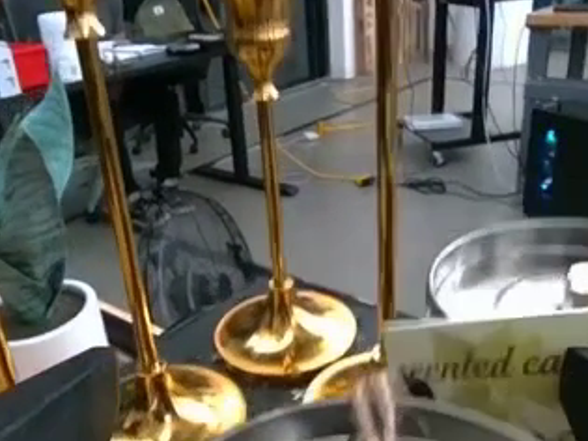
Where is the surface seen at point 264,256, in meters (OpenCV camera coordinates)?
(-0.123, 0.155, 2.523)

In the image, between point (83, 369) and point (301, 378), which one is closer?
point (83, 369)

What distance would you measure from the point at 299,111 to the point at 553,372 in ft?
14.425

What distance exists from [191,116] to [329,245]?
1.915 meters

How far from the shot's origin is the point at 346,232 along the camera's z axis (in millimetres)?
2687

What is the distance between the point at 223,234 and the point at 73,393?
1.681 m

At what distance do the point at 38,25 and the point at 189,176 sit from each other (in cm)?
137.1

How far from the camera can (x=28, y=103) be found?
2.098 m

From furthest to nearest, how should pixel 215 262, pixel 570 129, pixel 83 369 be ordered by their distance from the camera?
pixel 570 129 → pixel 215 262 → pixel 83 369

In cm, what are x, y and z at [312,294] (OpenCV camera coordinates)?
(1.0, 3.8, 30.7)

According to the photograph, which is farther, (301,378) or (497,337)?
(301,378)

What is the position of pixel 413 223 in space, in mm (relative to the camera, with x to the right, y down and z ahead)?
(534, 16, 2708)

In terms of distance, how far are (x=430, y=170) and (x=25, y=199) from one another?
294.3 centimetres

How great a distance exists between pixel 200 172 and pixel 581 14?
2.036 metres

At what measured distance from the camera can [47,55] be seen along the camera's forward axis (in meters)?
2.137

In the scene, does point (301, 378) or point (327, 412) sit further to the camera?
point (301, 378)

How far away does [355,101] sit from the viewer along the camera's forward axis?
14.990ft

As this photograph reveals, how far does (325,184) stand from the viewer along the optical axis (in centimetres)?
328.3

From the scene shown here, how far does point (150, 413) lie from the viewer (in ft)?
0.725

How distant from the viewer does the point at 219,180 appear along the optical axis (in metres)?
3.397

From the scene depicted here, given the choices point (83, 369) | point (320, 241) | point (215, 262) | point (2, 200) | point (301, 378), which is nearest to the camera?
point (83, 369)

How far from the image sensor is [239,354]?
0.886 ft

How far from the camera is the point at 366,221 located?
277.9 cm
